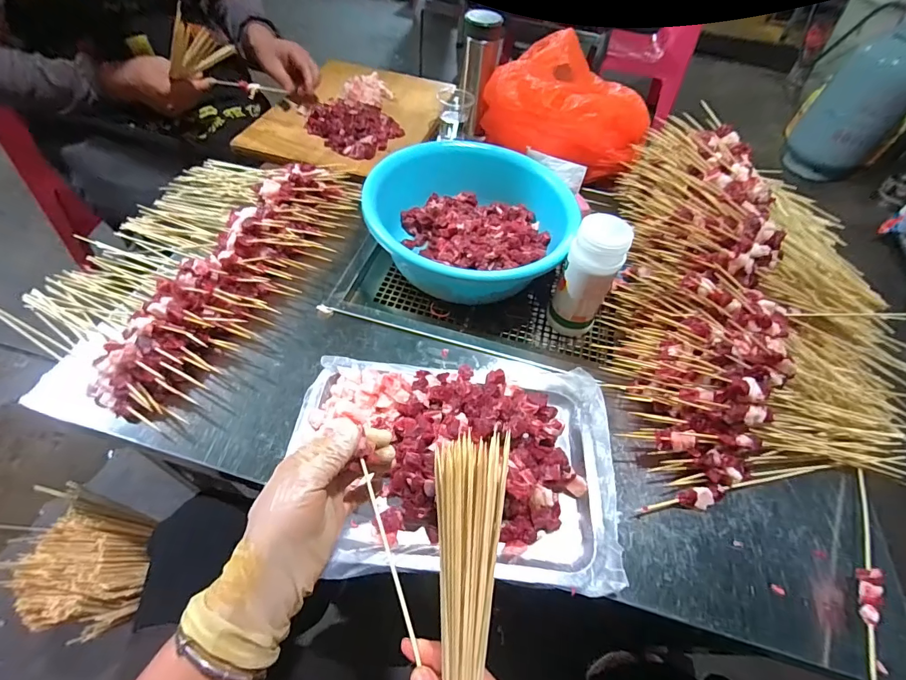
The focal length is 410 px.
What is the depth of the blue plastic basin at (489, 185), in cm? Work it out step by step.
Edge pixels: (362, 219), (581, 219)
Physical size ≈ 32.2 cm
Apparent size = 581 − 362 = 219 px
Depth = focal length × physical size / apparent size = 410 × 32.2 / 219 = 60.3 cm
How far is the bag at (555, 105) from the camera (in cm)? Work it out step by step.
Edge pixels: (502, 64), (615, 175)
Physical size ≈ 28.2 cm
Apparent size = √((615 − 502)² + (175 − 64)²) = 158 px
Depth = focal length × physical size / apparent size = 410 × 28.2 / 158 = 73.2 cm
